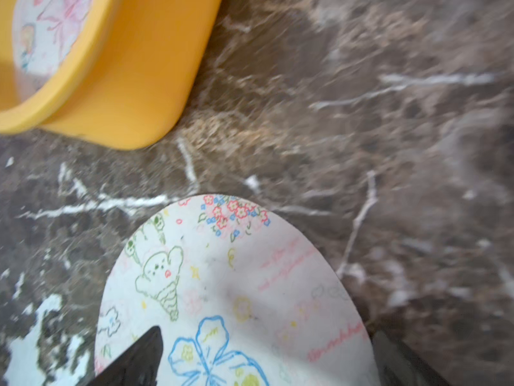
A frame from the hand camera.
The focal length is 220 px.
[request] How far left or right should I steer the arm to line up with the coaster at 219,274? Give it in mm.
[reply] 32 millimeters to the left
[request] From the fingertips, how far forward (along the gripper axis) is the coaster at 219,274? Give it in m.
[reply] 0.032 meters
